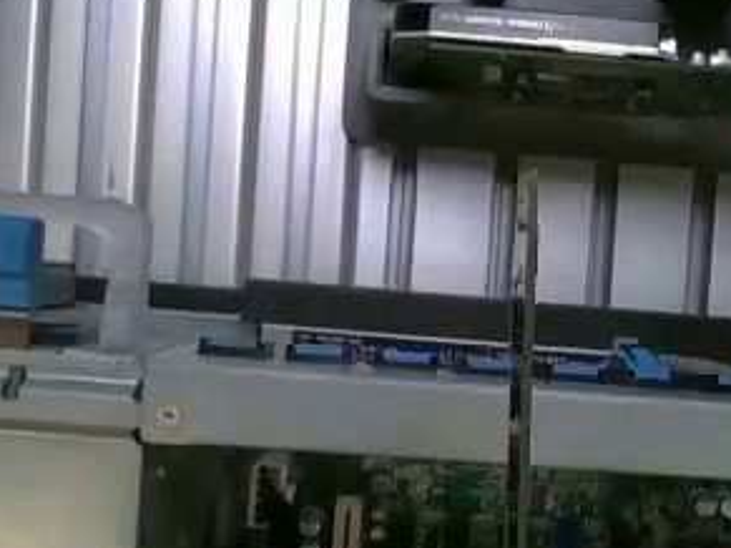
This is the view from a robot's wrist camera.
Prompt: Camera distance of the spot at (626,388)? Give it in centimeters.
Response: About 22.6 centimetres

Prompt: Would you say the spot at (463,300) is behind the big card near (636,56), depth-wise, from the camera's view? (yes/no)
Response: Yes

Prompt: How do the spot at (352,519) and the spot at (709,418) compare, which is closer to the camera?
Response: The spot at (709,418)

